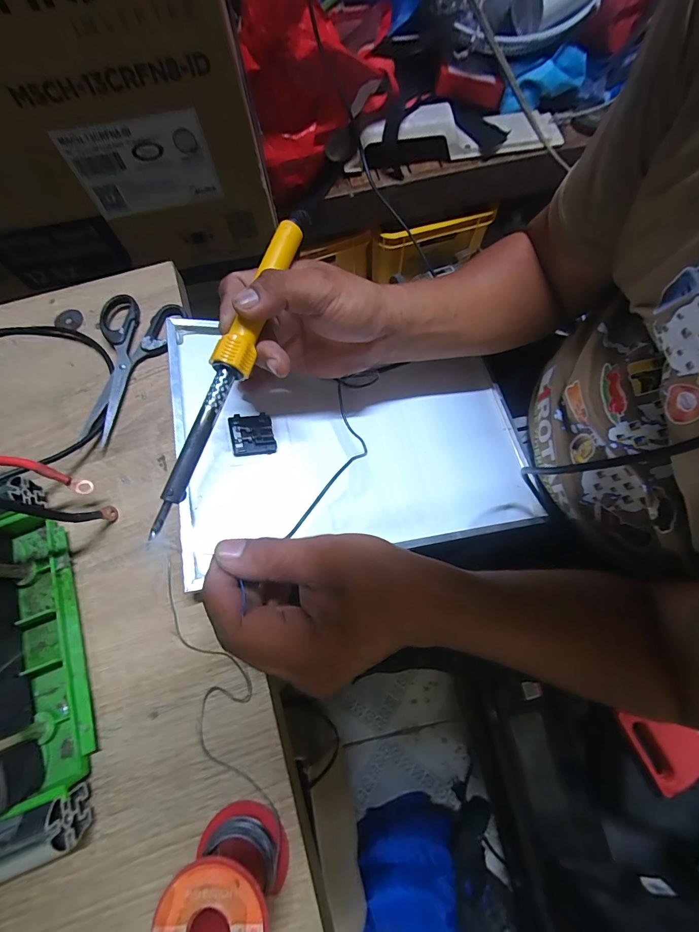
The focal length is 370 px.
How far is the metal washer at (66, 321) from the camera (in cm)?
35.1
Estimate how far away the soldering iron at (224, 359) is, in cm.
23.9
